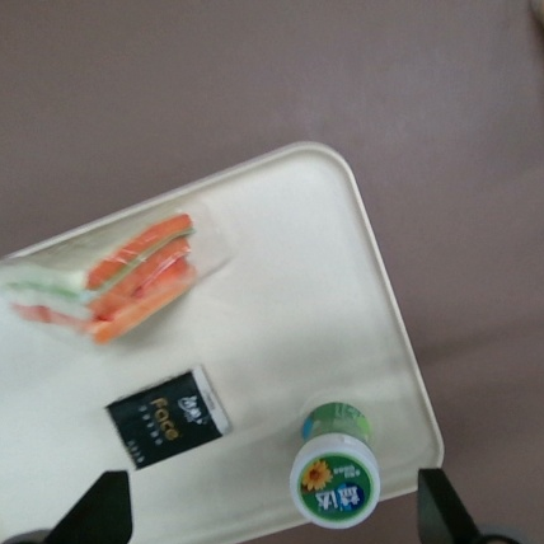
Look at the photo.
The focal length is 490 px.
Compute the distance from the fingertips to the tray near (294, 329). About 21.4cm.
